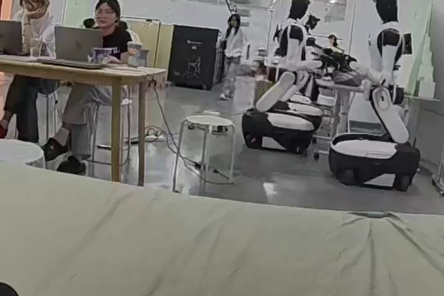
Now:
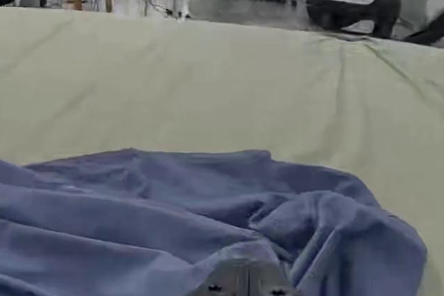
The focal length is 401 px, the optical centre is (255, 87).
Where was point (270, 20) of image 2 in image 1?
[294, 175]
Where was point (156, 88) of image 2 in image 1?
[215, 280]
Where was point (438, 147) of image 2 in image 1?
out of view
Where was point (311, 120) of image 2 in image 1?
out of view
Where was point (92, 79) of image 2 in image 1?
[158, 269]
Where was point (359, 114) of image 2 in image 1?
out of view
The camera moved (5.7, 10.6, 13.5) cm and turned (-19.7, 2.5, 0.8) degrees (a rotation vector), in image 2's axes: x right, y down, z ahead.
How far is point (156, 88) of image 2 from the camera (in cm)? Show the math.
In image 1: (215, 280)
Lens distortion: too large to triangulate
Depth: about 63.0 cm
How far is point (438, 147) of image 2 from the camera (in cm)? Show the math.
In image 1: out of view, so can't triangulate
Depth: about 55.5 cm
